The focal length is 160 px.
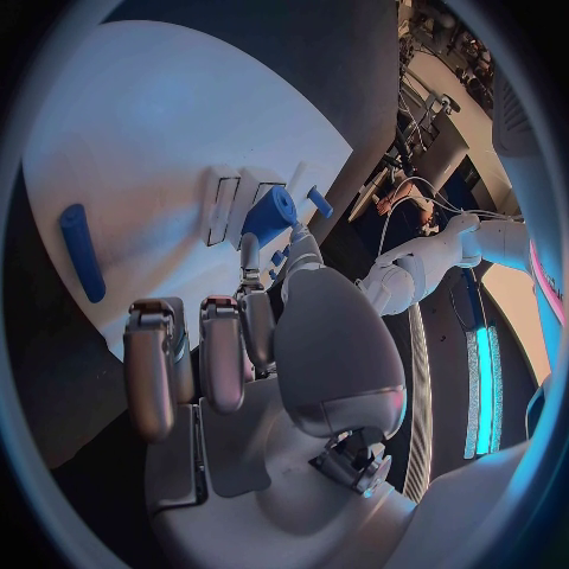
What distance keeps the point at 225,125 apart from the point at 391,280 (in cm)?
31.3

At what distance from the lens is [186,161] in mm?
77

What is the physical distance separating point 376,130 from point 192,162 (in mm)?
397

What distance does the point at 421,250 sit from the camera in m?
0.259

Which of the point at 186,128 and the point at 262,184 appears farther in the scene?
the point at 262,184

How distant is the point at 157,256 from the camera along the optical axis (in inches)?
4.08

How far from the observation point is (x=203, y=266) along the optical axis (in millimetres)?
163

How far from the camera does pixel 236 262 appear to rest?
0.219m

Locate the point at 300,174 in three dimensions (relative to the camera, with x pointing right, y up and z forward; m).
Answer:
(0.026, 0.109, 0.182)

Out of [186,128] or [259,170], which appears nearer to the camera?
[186,128]

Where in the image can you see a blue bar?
(81, 251)

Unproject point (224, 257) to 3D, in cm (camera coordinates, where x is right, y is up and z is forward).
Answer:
(-6.8, 2.5, 18.7)

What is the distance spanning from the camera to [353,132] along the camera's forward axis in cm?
20.3

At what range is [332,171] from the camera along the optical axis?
250mm

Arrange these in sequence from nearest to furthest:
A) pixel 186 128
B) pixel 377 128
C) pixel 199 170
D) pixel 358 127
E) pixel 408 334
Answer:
pixel 186 128
pixel 199 170
pixel 358 127
pixel 377 128
pixel 408 334

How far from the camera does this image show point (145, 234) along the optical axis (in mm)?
83

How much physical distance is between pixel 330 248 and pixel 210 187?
1.915 meters

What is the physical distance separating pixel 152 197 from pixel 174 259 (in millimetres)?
57
